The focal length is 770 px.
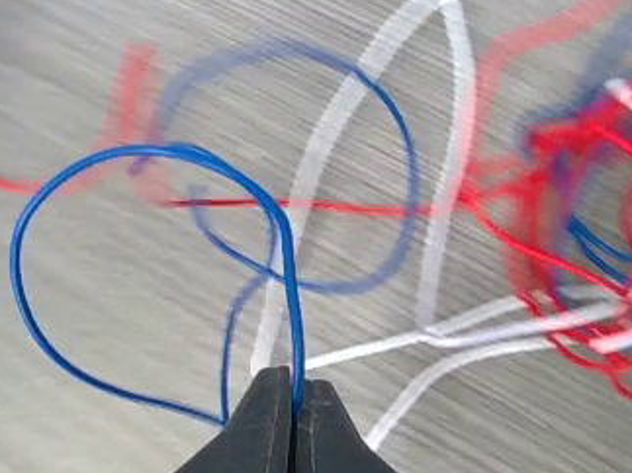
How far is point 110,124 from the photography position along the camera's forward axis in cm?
26.0

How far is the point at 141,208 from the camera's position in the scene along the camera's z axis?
25.5 centimetres

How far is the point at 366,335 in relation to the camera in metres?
0.229

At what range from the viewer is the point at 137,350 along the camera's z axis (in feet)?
0.832

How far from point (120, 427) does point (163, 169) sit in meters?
0.088

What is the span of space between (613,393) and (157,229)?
14.8 centimetres

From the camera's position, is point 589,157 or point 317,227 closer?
point 589,157

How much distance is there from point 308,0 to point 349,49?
0.068 ft

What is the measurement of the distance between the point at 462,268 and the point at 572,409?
50 mm

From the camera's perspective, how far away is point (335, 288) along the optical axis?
23.3 cm

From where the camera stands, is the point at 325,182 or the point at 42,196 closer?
the point at 325,182

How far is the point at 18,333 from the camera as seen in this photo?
269mm

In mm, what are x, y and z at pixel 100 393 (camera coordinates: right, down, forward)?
(-74, 54, 257)

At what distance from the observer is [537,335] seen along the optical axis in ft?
0.701

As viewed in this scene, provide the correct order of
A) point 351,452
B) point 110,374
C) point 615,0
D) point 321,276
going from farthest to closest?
point 110,374, point 321,276, point 615,0, point 351,452

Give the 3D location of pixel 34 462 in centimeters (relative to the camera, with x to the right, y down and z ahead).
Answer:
(-10.0, 8.0, 26.5)

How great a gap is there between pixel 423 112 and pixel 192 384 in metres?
0.112

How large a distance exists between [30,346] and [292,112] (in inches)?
4.90

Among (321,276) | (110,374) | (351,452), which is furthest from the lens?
(110,374)

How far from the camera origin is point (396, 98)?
0.229 m

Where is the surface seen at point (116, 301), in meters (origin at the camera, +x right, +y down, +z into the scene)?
(-0.067, 0.022, 0.257)

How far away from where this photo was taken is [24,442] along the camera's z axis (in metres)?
0.267

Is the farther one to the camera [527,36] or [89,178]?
[89,178]
